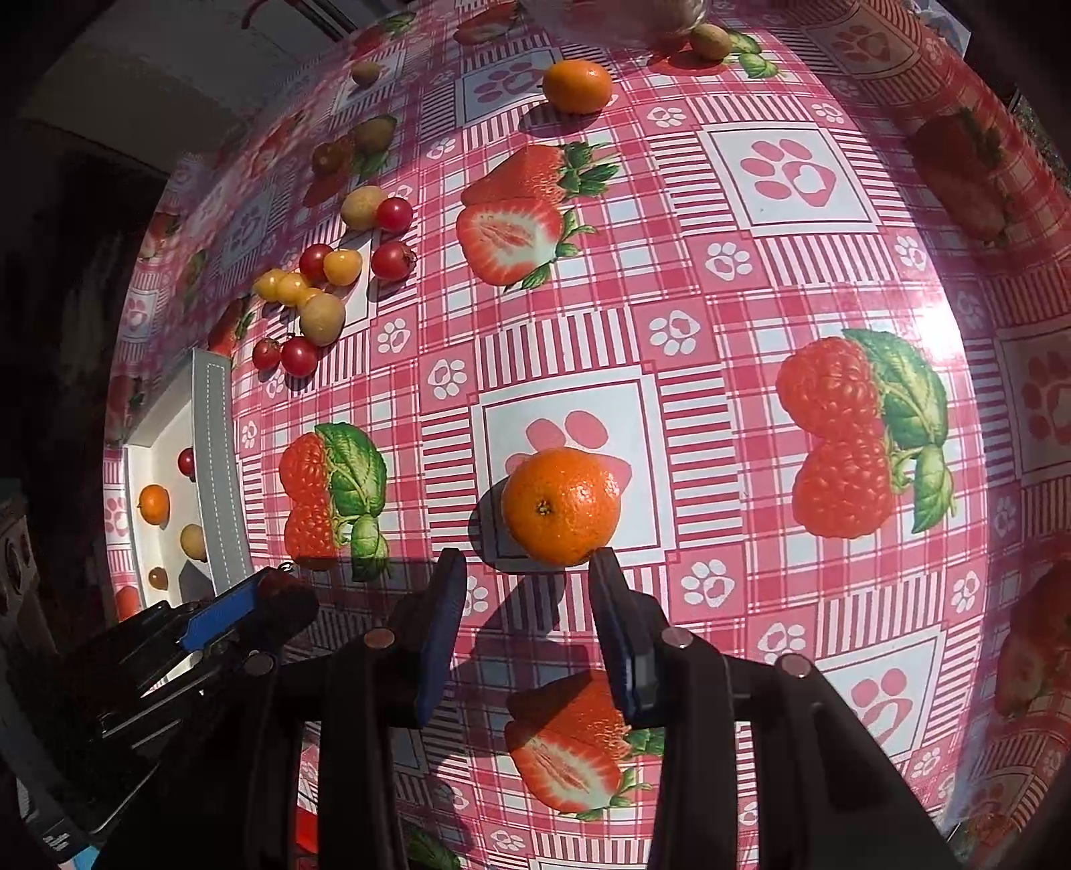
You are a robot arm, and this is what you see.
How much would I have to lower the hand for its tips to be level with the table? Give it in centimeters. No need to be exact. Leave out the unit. 3
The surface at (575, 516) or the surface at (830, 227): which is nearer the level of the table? surface at (830, 227)
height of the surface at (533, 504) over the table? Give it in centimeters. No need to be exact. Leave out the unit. 4
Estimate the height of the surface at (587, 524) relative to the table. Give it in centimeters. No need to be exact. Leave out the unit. 4
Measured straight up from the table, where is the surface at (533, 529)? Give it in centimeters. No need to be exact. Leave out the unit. 4
